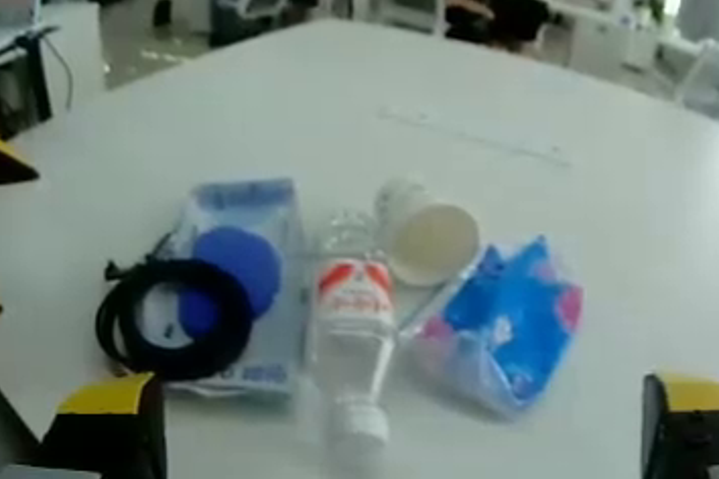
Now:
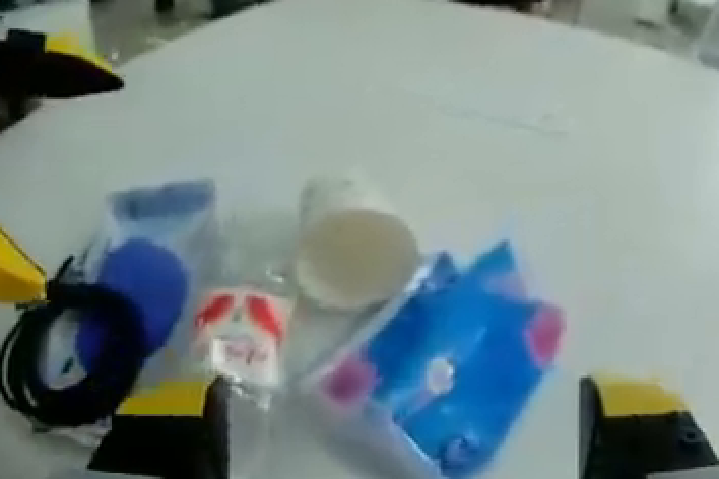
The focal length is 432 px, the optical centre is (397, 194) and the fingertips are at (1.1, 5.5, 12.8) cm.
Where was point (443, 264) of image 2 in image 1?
[491, 255]
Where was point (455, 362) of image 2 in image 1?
[511, 322]
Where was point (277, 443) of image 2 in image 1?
[389, 375]
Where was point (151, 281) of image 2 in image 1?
[245, 260]
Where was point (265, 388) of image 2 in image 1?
[388, 330]
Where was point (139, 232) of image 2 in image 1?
[226, 220]
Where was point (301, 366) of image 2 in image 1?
[399, 321]
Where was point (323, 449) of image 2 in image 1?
[419, 385]
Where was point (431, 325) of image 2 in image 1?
[492, 296]
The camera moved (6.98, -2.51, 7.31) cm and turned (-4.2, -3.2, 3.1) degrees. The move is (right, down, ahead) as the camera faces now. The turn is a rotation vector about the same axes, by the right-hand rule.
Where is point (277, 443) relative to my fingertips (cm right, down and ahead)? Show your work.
Match in image 1: (389, 375)
Lens distortion: too large to triangulate
Depth ≈ 18.8 cm
Right of the camera ≈ -6.1 cm
Down from the camera ≈ 12.8 cm
Offset = (right, down, depth) - fingertips = (-6.1, 12.8, 18.8) - (1.1, 5.5, 12.8) = (-7.2, 7.3, 6.0) cm
Between the fingers? no
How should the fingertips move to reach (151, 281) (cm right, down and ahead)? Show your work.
Match in image 1: (245, 260)
Lens distortion: too large to triangulate
Depth ≈ 25.3 cm
Right of the camera ≈ -16.6 cm
Down from the camera ≈ 5.9 cm
Offset = (right, down, depth) - fingertips = (-16.6, 5.9, 25.3) - (1.1, 5.5, 12.8) = (-17.7, 0.4, 12.5) cm
Between the fingers? no
